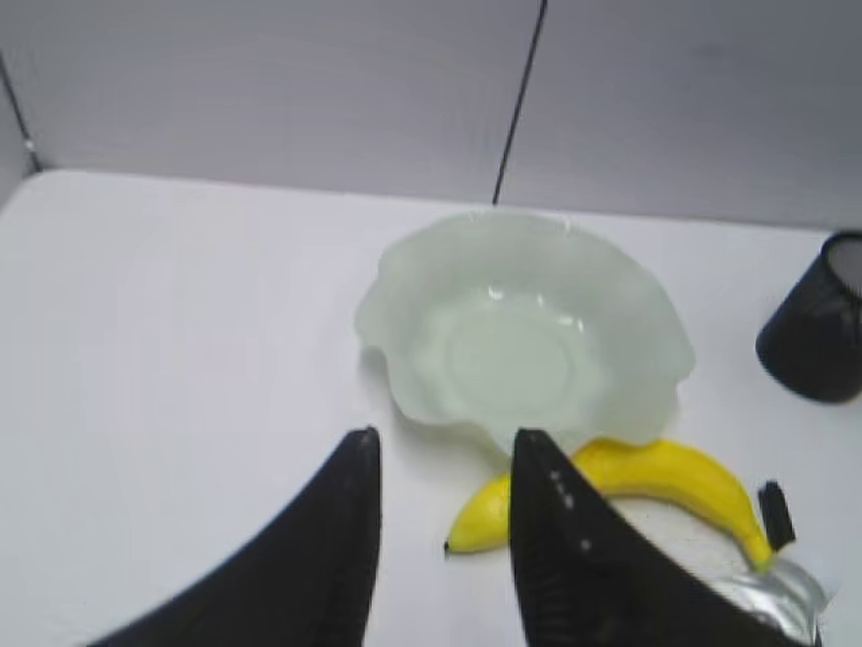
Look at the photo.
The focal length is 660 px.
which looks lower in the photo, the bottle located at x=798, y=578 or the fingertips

The bottle located at x=798, y=578 is lower in the photo.

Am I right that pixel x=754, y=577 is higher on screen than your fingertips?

No.

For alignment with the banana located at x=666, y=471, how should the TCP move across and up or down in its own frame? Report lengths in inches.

The sideways and vertical offset from the gripper's axis to the banana located at x=666, y=471 is 5.1 inches to the right and 6.1 inches down.

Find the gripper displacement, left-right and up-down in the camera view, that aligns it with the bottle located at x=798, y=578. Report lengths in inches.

The move is 7.5 inches to the right and 7.6 inches down.

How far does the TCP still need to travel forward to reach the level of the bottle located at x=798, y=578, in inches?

7.0 inches more.

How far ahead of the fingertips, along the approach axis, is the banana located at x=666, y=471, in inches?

Approx. 8.6 inches.

